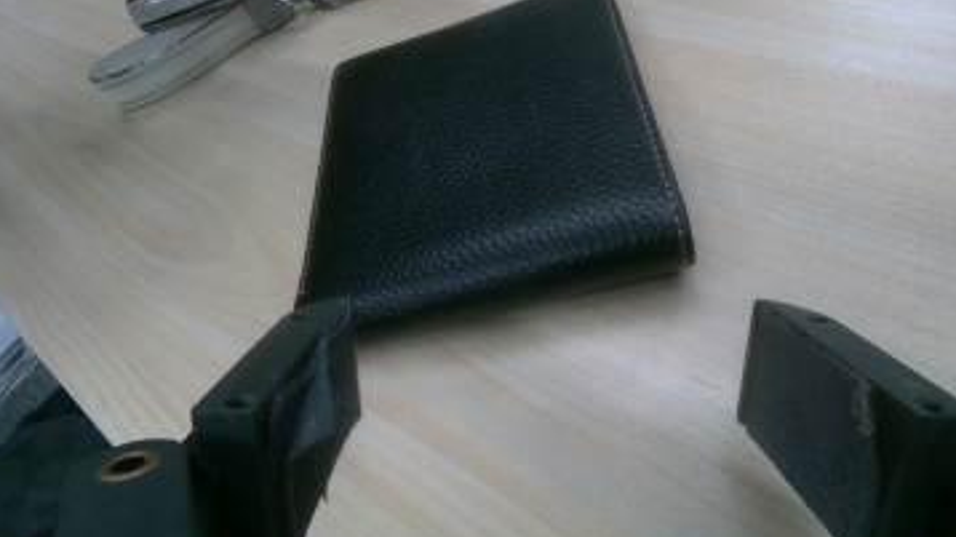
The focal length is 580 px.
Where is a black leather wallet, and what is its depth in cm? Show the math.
Pixel: (498, 193)
Opposite edges: (310, 230), (652, 116)
Span in pixels = sqrt((652 - 310)^2 + (230 - 116)^2) = 360 px
Real span: about 9.8 cm
Depth = focal length * real span / span in pixels = 580 * 9.8 / 360 = 15.8 cm
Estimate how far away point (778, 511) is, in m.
0.113
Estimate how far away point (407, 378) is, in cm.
15.2
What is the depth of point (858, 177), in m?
0.141
